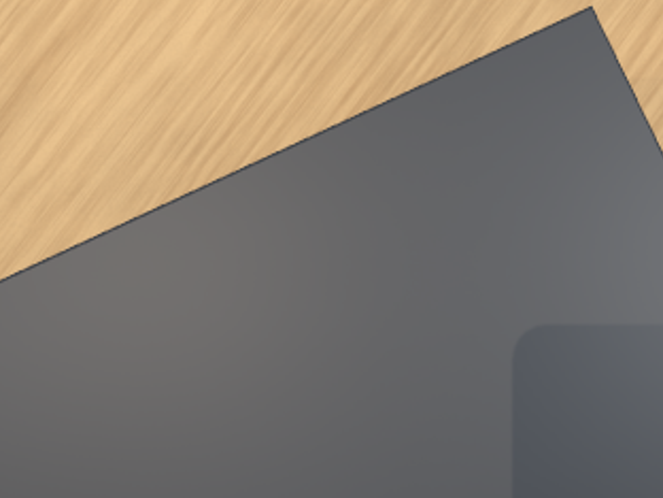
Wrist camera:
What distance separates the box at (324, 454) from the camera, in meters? 0.137 m
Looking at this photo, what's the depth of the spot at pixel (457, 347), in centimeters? 13.8 cm
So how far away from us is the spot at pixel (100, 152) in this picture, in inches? 7.4 in
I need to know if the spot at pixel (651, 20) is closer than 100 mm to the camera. No
